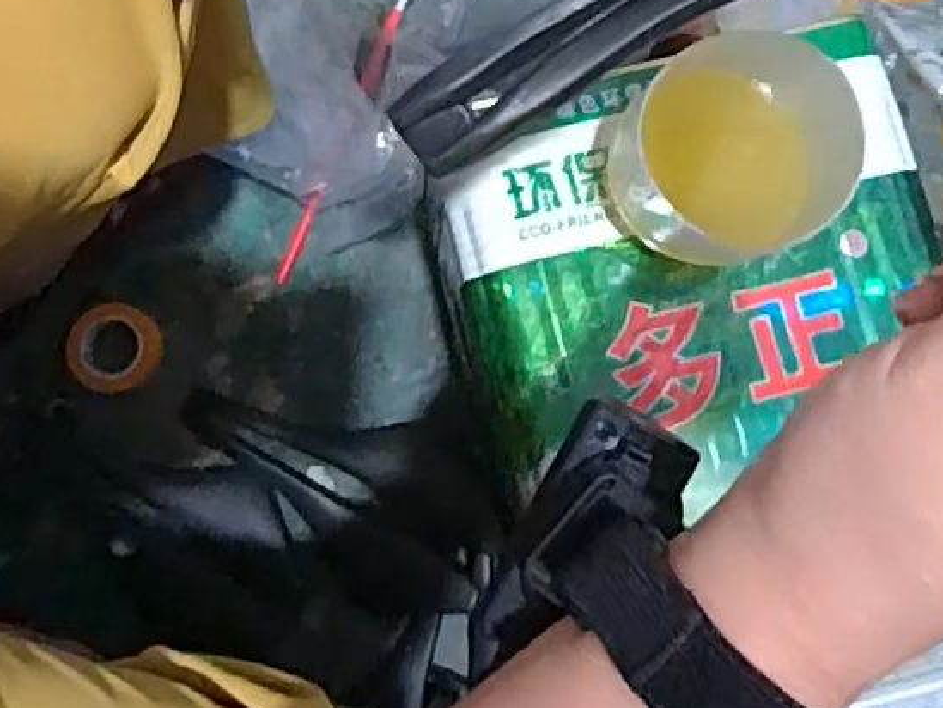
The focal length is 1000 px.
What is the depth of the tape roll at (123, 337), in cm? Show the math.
Edge pixels: (64, 348), (163, 348)
Physical size ≈ 7.0 cm
Apparent size = 163 - 64 = 99 px
Depth = focal length * physical size / apparent size = 1000 * 7.0 / 99 = 70.7 cm
